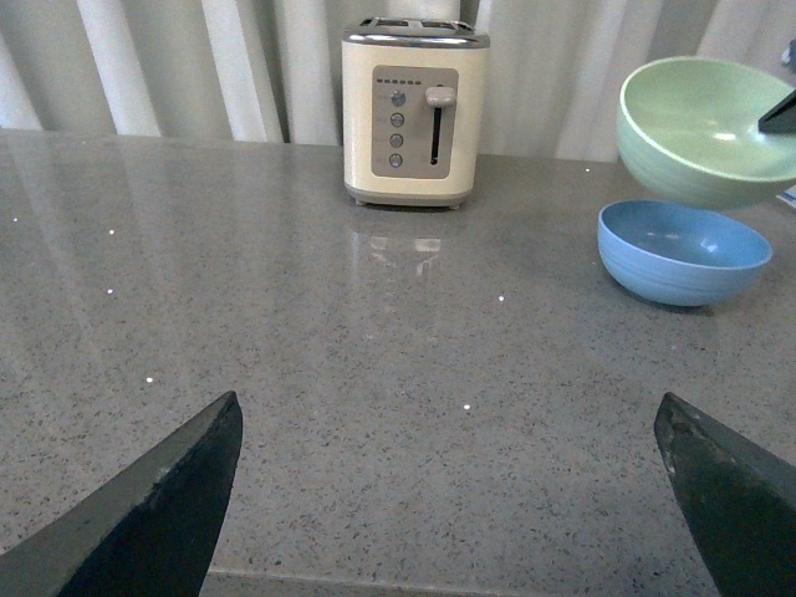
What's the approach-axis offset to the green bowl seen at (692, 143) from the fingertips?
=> Something like 34.1 cm.
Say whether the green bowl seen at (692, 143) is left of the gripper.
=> Nope
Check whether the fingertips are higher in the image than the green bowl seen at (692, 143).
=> Nope.
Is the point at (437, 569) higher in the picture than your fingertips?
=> Nope.
